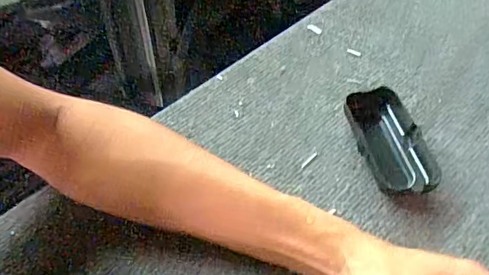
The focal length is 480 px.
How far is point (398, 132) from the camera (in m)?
0.418
